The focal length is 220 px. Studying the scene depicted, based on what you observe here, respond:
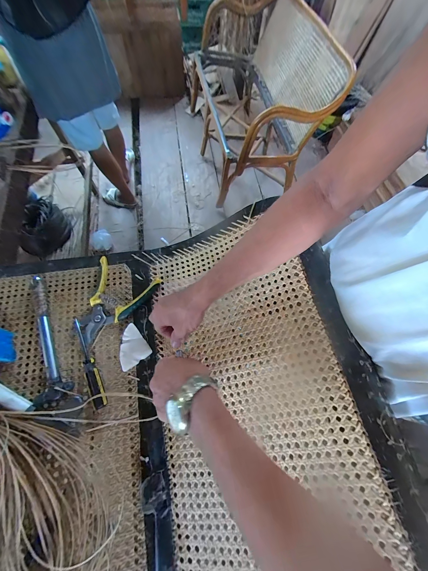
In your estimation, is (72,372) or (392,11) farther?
(392,11)

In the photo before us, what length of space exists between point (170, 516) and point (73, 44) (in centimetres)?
127.8

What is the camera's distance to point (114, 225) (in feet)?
4.62

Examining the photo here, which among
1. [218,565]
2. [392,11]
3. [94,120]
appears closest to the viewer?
[218,565]

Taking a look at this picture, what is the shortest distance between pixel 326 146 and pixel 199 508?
231.8 centimetres

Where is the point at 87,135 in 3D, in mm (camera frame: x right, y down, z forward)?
(-588, -697, 1028)

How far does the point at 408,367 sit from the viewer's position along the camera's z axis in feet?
0.89

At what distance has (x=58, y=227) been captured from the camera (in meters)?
1.27

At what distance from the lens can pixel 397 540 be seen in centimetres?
25.2

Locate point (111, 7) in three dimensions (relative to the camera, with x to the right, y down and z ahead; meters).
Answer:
(-0.744, -2.020, 1.610)

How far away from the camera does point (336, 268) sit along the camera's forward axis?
0.34m

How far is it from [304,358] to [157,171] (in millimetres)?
1638

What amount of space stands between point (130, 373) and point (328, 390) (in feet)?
1.10

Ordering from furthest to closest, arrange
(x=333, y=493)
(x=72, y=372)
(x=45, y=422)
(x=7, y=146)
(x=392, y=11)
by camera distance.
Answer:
(x=392, y=11), (x=7, y=146), (x=72, y=372), (x=45, y=422), (x=333, y=493)

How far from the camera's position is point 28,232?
1.18 m

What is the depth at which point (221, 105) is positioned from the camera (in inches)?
67.80

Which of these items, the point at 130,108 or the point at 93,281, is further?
the point at 130,108

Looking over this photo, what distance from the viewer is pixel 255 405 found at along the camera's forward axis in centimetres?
34.7

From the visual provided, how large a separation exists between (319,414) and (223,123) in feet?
6.16

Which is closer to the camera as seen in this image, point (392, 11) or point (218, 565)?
point (218, 565)

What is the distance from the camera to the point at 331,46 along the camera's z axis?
1.07m

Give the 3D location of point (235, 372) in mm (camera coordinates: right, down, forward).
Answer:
(37, 147, 373)

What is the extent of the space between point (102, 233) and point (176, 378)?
4.150 ft
